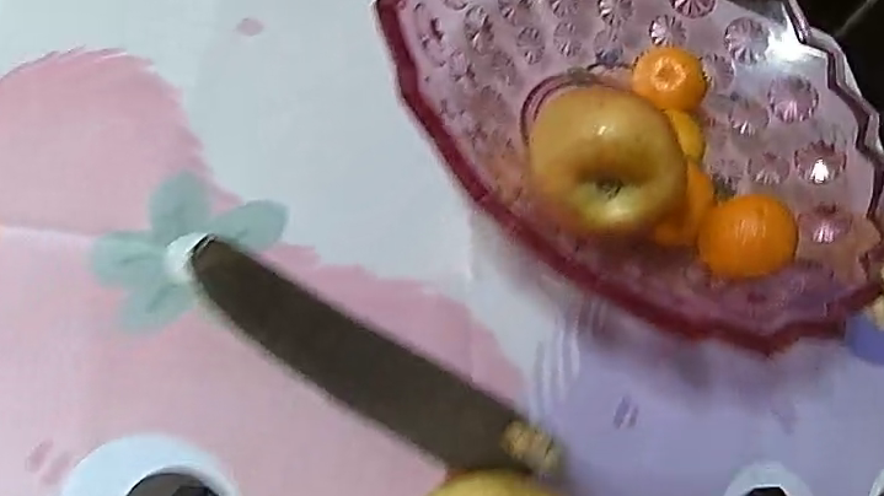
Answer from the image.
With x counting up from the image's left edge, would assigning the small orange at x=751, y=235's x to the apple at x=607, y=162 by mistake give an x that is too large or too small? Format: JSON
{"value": "too large"}
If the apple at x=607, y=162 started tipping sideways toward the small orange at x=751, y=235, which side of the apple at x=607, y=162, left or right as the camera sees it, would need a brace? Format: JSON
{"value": "right"}
